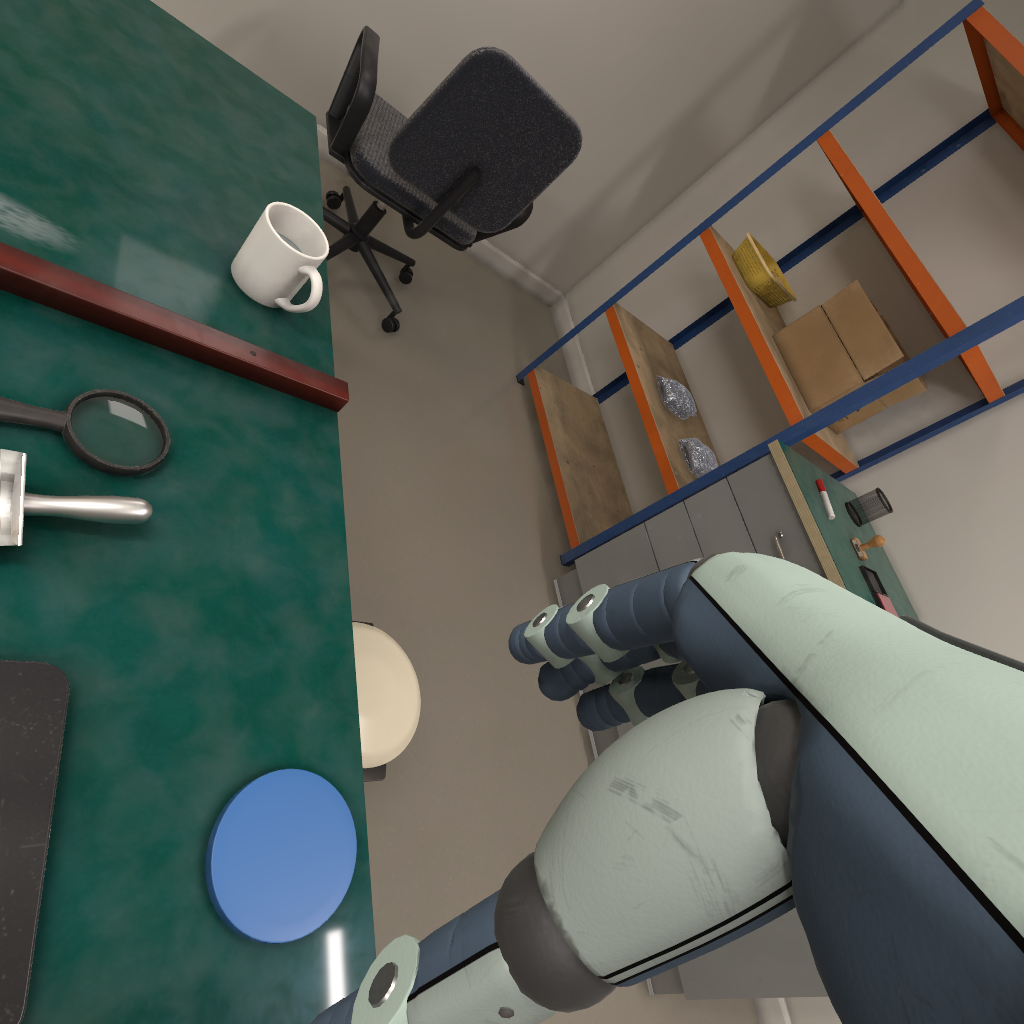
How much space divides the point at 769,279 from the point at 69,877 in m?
2.298

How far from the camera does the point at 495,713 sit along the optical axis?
70.07 inches

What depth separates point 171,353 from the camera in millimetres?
658

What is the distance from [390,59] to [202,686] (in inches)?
95.01

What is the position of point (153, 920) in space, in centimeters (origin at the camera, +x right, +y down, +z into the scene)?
(-24.3, 27.7, 43.7)

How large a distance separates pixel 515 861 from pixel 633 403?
191.5cm

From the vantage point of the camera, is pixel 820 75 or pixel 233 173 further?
pixel 820 75

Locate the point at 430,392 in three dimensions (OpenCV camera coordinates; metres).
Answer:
(-0.286, -0.420, 2.262)

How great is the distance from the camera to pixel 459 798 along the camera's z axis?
5.144 feet

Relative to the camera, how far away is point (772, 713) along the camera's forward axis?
7.6 cm

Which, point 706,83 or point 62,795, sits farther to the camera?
point 706,83

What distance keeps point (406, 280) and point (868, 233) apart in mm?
1672

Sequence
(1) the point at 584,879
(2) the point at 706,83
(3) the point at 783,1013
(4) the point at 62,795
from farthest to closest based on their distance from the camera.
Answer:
1. (2) the point at 706,83
2. (3) the point at 783,1013
3. (4) the point at 62,795
4. (1) the point at 584,879

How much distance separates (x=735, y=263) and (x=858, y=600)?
2402 millimetres

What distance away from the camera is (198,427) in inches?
25.22

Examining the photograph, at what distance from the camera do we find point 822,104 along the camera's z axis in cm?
251.2

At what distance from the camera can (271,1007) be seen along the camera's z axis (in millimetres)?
462

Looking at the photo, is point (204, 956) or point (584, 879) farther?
point (204, 956)

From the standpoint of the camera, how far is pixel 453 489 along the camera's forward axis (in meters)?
2.103

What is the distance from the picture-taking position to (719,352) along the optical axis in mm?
2595

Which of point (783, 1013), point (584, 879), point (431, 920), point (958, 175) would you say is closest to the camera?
point (584, 879)

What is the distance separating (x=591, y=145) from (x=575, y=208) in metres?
0.288

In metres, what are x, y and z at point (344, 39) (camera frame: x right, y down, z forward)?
(-0.559, -1.577, 2.148)
